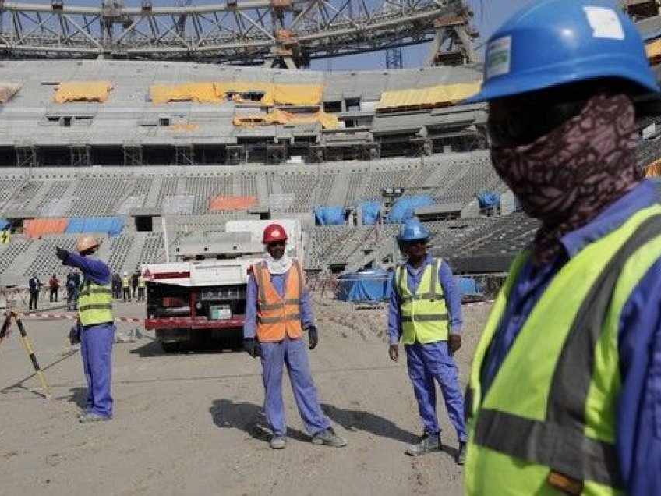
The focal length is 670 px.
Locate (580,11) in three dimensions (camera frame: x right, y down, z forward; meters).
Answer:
(0.50, -0.47, 1.34)

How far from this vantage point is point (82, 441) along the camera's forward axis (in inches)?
250

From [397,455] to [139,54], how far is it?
62595 millimetres

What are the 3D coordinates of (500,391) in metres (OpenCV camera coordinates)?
(0.35, 0.29, 1.38)

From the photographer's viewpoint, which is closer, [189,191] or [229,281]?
[229,281]

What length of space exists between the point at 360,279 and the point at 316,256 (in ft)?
46.5

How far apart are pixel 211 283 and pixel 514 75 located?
1068 cm

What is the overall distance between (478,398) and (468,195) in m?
39.0

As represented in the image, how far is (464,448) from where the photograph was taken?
17.9ft

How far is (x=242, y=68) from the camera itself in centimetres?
5747

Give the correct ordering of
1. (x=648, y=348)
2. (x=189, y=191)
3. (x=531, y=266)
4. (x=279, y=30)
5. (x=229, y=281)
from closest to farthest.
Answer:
(x=648, y=348), (x=531, y=266), (x=229, y=281), (x=189, y=191), (x=279, y=30)

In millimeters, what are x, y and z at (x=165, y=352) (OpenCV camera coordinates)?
(-3090, 1965, 12625)

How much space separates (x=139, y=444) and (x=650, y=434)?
5.67m

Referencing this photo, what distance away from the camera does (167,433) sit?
6477 millimetres

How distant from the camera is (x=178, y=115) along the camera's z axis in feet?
170

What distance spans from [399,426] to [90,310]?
3.61 metres

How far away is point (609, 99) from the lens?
1347 millimetres

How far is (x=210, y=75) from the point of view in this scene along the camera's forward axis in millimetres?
56688

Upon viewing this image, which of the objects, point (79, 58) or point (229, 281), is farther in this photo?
point (79, 58)

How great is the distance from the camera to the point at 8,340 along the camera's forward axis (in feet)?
53.4

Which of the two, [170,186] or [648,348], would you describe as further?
[170,186]

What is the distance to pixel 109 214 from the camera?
41.1 meters

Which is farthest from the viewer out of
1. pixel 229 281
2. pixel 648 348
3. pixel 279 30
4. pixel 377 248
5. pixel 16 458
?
pixel 279 30
